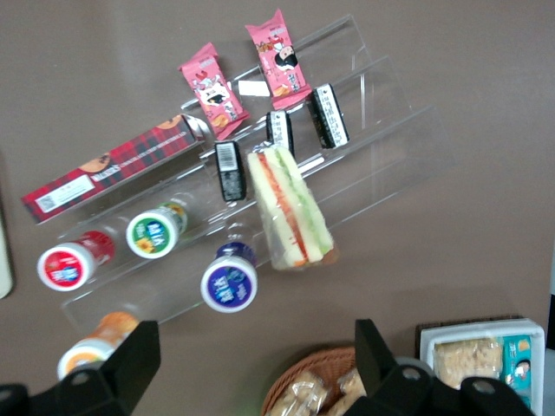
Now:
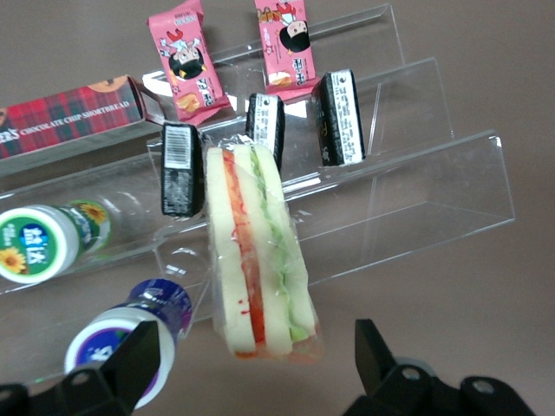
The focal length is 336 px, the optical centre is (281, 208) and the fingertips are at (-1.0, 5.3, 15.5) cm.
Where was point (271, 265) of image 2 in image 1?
[302, 217]
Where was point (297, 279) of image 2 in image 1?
[318, 222]
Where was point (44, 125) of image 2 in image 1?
[134, 158]
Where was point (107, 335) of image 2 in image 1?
[220, 271]
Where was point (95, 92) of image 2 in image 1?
[162, 129]
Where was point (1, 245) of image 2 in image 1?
[136, 237]
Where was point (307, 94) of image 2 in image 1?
[302, 99]
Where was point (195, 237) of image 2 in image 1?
[244, 214]
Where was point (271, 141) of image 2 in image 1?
[286, 141]
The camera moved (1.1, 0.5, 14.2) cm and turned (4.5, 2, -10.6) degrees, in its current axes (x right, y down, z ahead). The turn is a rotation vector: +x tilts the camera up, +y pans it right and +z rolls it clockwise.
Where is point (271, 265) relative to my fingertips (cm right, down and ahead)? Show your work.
Same point in image 1: (302, 217)
Lens distortion: small
Without the rotation = (302, 217) rotated by (-4.5, -2, 10.6) degrees = (286, 246)
Parallax in y = 246 - 265 = -19 px
Pixels from centre = 246 - 208 = 38 px
Depth = (focal length × move down - pixels from centre × move ahead) / parallax = (336 × 0.5 - 38 × 14.2) / (-19) = (168 - 539.6) / (-19) = -371.6 / (-19) = 19.6 cm
Right of the camera = (x - centre x) × depth / focal length = (271 - 281) × 19.6 / 336 = -0.6 cm
Down from the camera = (y - centre y) × depth / focal length = (265 - 208) × 19.6 / 336 = 3.3 cm
From the fingertips = (right, down, depth) - fingertips = (-0.6, 3.3, 19.6) - (-1.0, 5.3, 15.5) = (0.4, -2.0, 4.1) cm
Between the fingers? no
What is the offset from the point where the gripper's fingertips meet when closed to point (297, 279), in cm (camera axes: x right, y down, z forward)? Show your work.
Same point in image 1: (318, 222)
Lens distortion: small
Without the rotation = (318, 222) rotated by (-4.5, -2, 10.6) degrees = (301, 254)
Parallax in y = 254 - 279 = -25 px
Pixels from centre = 254 - 208 = 46 px
Depth = (focal length × move down - pixels from centre × move ahead) / parallax = (336 × 0.5 - 46 × 14.2) / (-25) = (168 - 653.2) / (-25) = -485.2 / (-25) = 19.4 cm
Right of the camera = (x - centre x) × depth / focal length = (297 - 281) × 19.4 / 336 = 0.9 cm
Down from the camera = (y - centre y) × depth / focal length = (279 - 208) × 19.4 / 336 = 4.1 cm
From the fingertips = (right, down, depth) - fingertips = (0.9, 4.1, 19.4) - (-1.0, 5.3, 15.5) = (1.9, -1.2, 3.9) cm
Between the fingers? no
